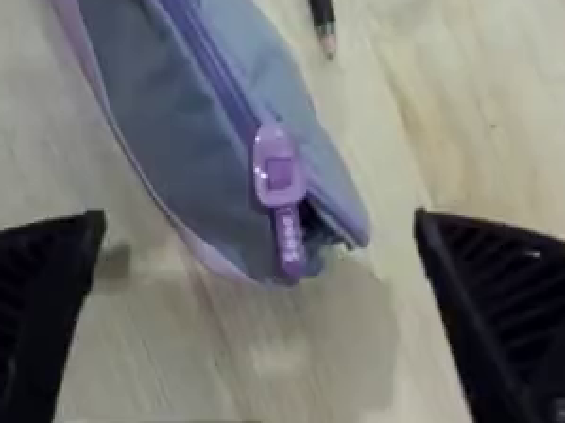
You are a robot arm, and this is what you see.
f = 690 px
How far from the camera would you say the point at (246,95) is? -> 0.255 m.
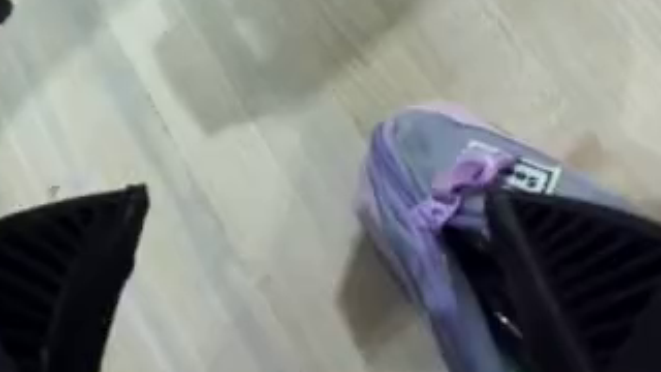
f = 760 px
How far from the camera would you say the point at (364,189) is? -> 0.371 m.
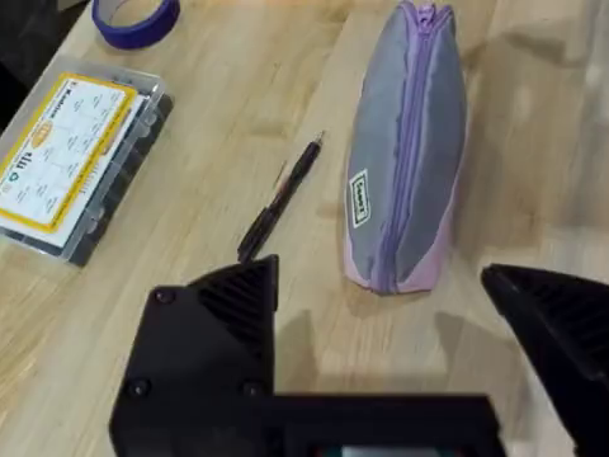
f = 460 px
How far from the camera would you say the point at (161,258) is? -> 0.404 m.
